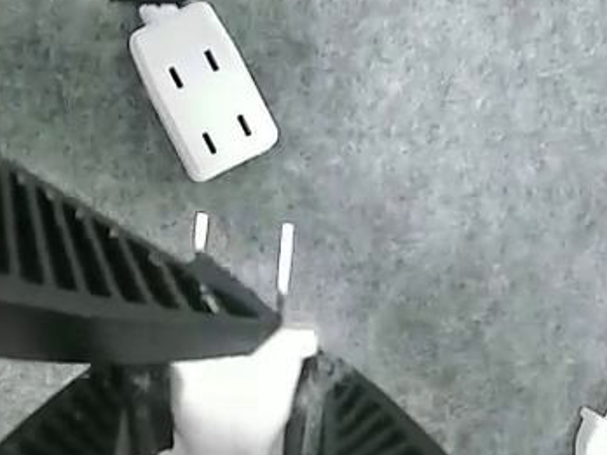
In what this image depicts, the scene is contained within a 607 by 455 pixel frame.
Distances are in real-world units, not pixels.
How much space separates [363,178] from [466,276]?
0.184ft

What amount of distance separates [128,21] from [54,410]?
180 mm

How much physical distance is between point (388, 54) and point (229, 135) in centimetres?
7.3

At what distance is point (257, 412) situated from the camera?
0.122m

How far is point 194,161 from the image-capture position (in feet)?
0.812

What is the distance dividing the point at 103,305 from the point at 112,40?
6.93 inches

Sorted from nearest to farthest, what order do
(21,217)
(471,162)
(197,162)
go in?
(21,217), (197,162), (471,162)

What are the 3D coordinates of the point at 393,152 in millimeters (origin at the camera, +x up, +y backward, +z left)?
(27, -290, -32)

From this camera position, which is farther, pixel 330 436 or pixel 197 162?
pixel 197 162

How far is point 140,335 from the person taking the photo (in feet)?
0.357

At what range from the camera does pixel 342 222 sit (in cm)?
28.7

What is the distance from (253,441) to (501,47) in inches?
8.53

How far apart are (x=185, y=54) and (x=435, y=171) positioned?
0.104 meters

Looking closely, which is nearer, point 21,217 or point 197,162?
point 21,217

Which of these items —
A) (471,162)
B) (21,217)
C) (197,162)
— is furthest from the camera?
(471,162)

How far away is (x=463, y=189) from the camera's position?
29.9 centimetres

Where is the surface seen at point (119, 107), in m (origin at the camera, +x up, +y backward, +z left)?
(0.040, -0.262, 0.062)

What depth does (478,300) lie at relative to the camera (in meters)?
0.307

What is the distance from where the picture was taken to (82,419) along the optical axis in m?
0.108

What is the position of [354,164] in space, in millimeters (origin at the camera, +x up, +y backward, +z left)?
(23, -286, -18)

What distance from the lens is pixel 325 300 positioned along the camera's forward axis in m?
0.288

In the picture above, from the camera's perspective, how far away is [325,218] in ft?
0.935

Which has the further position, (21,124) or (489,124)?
(489,124)
